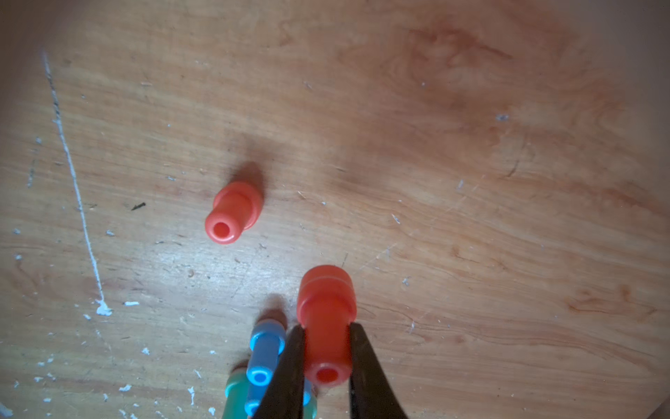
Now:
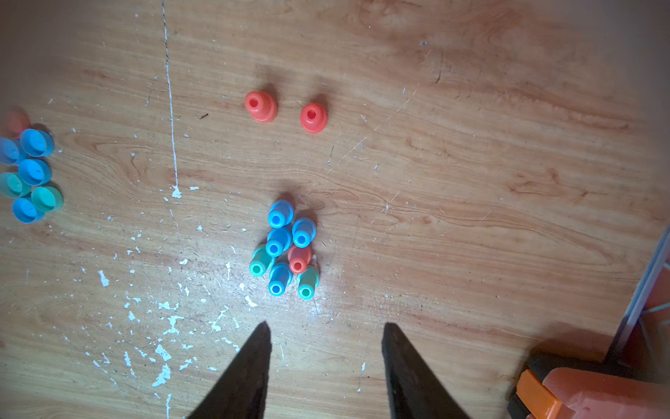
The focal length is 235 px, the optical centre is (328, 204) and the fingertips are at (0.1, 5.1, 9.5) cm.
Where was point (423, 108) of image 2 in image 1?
[482, 208]
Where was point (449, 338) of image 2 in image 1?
out of view
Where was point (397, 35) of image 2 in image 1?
[466, 101]
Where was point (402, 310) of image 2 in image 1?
out of view
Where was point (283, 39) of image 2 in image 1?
[275, 93]
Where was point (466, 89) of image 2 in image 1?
[548, 187]
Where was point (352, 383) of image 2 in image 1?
out of view
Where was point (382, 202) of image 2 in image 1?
[407, 320]
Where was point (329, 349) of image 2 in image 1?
out of view
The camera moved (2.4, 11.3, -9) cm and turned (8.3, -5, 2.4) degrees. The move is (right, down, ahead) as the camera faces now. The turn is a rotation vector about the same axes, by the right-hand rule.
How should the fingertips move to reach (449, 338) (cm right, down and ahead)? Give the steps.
Match in image 1: out of view, so can't triangulate
Depth ≈ 29.1 cm
Right of the camera ≈ 15.1 cm
Down from the camera ≈ 15.5 cm
Offset = (right, down, depth) − fingertips = (15.1, 15.5, 29.1) − (0.1, 5.1, 9.5) = (15.0, 10.4, 19.6) cm
Between the fingers? no
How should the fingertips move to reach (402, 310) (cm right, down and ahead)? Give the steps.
Match in image 1: out of view, so can't triangulate
Depth ≈ 28.5 cm
Right of the camera ≈ 9.0 cm
Down from the camera ≈ 12.0 cm
Offset = (right, down, depth) − fingertips = (9.0, 12.0, 28.5) − (0.1, 5.1, 9.5) = (8.9, 6.9, 19.0) cm
Between the fingers? no
